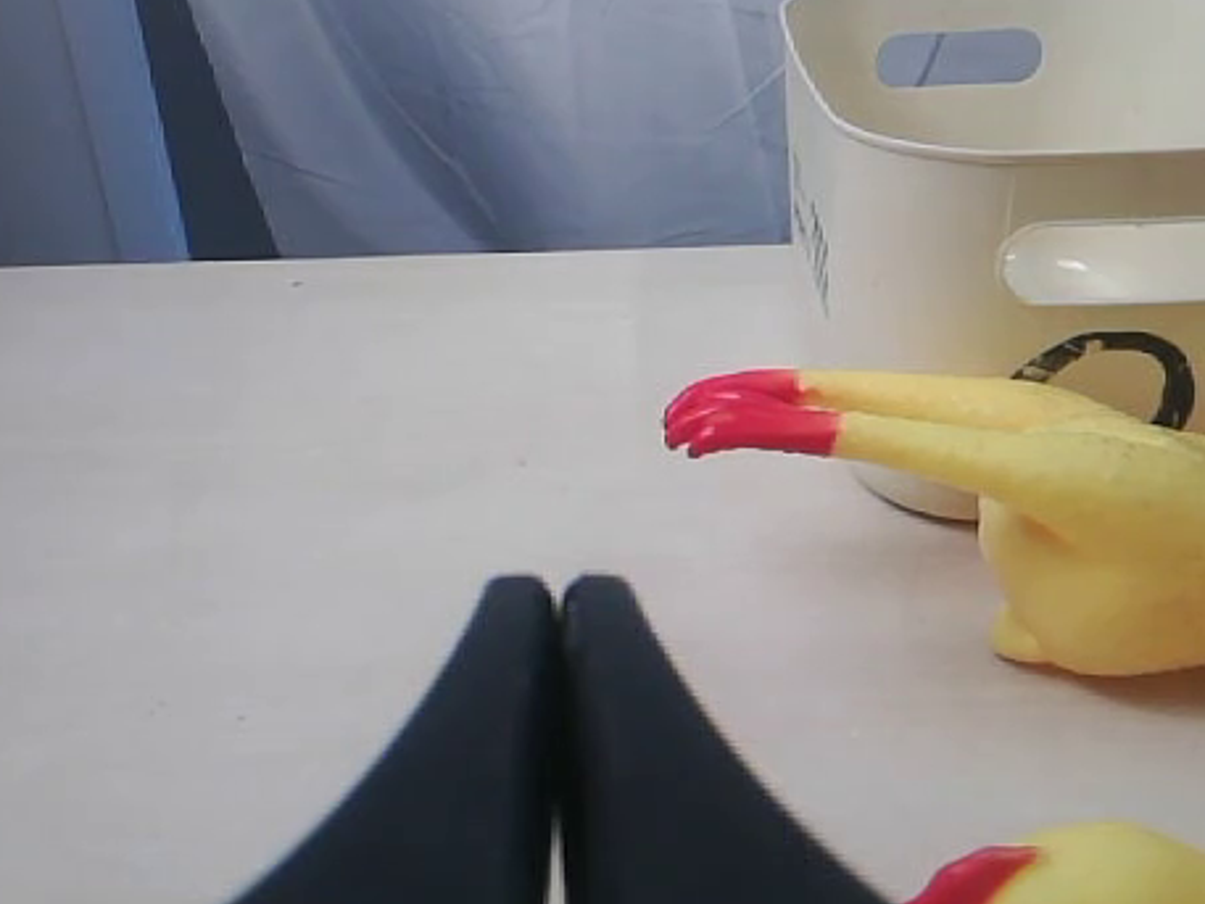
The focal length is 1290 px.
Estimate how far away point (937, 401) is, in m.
0.41
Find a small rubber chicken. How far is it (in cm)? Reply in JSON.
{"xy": [1150, 549], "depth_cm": 35.3}
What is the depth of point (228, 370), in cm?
61.3
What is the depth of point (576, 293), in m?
0.67
